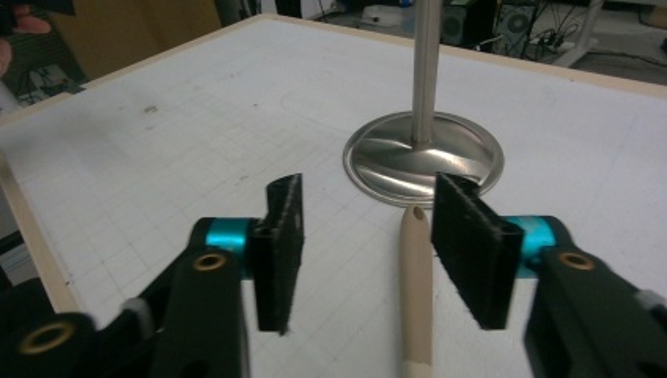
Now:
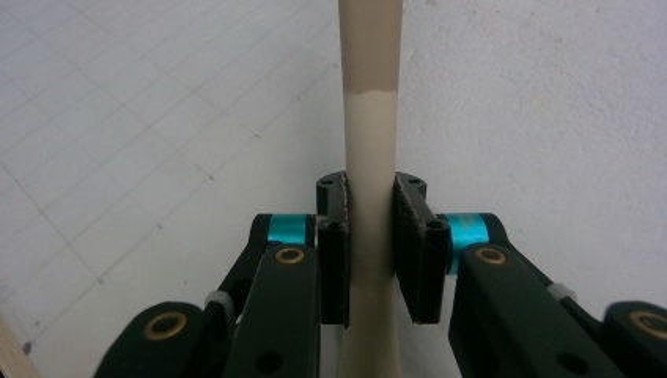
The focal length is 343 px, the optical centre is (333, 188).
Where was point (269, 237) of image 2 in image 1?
on the gripper
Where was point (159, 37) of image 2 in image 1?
hidden
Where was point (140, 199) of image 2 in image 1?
out of view
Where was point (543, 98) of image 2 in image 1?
hidden
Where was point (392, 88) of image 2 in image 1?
[425, 359]
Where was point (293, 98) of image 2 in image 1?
[358, 327]
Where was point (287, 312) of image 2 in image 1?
on the gripper
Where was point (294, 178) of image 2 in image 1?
out of view
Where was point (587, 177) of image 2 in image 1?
out of view
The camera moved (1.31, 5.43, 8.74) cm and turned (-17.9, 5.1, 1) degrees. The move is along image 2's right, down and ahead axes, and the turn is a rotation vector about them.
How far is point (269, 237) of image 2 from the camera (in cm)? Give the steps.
Same point in image 1: it moves with the camera, so can't triangulate
Depth ≈ 7.8 cm
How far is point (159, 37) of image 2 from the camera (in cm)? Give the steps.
Same point in image 1: hidden, so can't triangulate
Depth ≈ 16.8 cm
